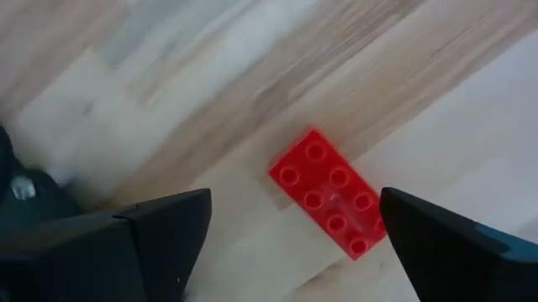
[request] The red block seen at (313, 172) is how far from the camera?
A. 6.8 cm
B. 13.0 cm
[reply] B
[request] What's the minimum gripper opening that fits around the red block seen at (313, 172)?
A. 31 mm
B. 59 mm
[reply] A
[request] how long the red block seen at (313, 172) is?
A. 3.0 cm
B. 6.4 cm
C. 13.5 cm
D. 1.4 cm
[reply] B
